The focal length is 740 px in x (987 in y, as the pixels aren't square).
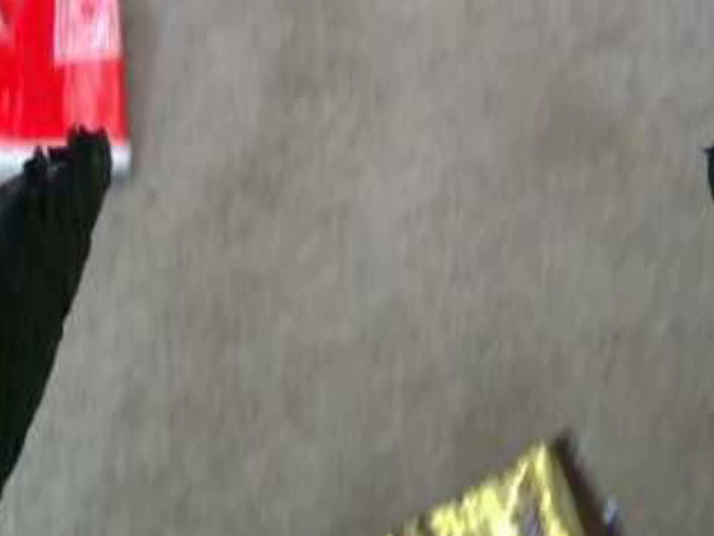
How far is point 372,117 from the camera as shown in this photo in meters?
0.261

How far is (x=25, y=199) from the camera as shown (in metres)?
0.098

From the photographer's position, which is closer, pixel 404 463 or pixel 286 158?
pixel 404 463

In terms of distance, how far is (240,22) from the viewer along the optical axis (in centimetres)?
28.5

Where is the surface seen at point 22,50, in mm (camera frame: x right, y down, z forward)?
(-123, -60, 265)

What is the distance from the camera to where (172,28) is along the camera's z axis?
0.940ft

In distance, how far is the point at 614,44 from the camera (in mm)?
263

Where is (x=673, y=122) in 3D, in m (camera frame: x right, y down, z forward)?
(0.108, -0.037, 0.249)

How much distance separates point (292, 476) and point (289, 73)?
114 mm

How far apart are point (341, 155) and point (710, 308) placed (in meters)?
0.122

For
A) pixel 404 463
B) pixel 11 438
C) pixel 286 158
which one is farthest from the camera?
pixel 286 158

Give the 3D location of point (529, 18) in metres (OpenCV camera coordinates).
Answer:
(0.065, -0.070, 0.272)

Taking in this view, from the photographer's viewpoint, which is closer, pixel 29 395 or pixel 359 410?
pixel 29 395

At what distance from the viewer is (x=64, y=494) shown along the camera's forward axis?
22.0cm

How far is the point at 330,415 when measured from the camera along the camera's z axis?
222 mm

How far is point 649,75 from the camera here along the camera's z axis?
10.11 inches

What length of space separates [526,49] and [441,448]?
0.385 ft

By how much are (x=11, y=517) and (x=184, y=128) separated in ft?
0.360

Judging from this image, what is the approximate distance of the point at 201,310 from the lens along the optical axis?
9.40 inches

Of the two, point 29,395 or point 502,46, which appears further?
point 502,46

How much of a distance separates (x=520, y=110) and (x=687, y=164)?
56 mm

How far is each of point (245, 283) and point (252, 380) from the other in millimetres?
26

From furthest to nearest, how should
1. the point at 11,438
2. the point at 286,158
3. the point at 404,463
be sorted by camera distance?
the point at 286,158, the point at 404,463, the point at 11,438
